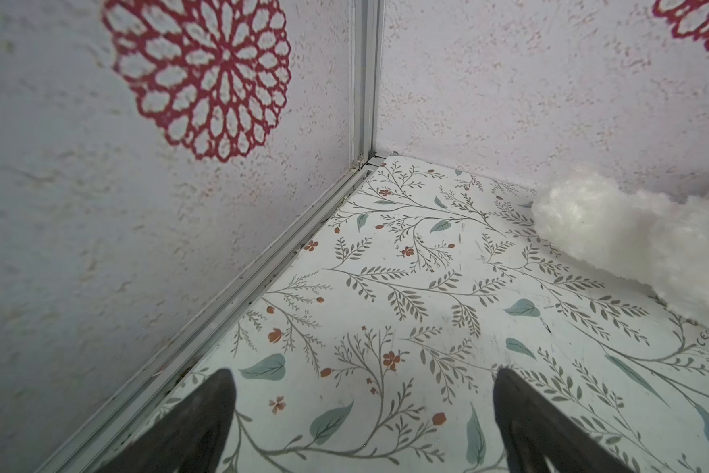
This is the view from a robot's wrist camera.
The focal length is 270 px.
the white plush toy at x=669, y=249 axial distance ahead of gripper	77 millimeters.
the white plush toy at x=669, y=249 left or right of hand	Right.
